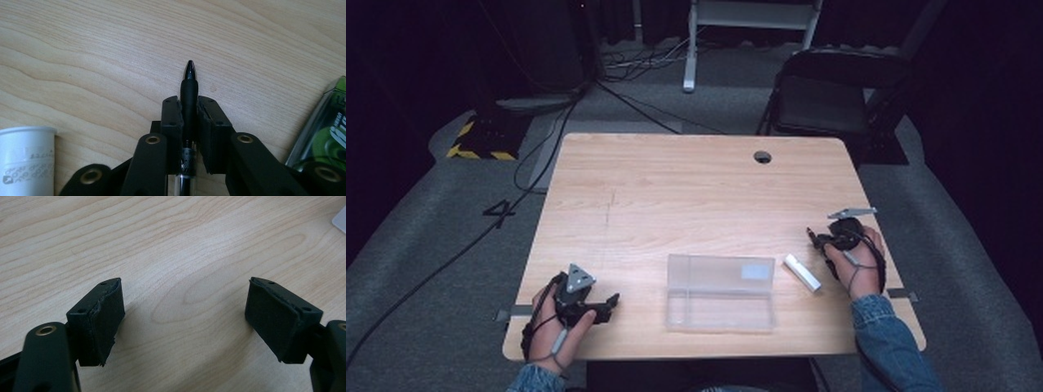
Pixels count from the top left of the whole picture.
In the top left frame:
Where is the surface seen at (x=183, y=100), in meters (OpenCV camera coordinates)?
(0.006, 0.001, 0.094)

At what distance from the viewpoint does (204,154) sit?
78 mm

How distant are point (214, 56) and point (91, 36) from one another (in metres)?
0.095

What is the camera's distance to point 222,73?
0.413 ft

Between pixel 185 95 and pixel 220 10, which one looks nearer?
pixel 185 95

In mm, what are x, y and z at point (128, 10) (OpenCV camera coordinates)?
(-36, -72, 146)

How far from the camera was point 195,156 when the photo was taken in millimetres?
84

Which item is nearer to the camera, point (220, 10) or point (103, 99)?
point (103, 99)

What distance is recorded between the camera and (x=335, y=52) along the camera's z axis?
0.437 feet

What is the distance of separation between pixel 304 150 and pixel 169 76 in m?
0.091

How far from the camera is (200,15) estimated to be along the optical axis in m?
0.145

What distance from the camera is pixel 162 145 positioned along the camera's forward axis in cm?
6.4

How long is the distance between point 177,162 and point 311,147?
0.078 metres

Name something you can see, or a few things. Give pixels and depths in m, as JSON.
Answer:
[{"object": "black pen", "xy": [189, 78], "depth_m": 0.097}]

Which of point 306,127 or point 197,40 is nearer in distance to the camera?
point 306,127

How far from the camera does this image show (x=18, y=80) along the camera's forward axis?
0.123m

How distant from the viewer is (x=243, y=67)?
0.128 meters

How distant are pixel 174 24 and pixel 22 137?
121mm
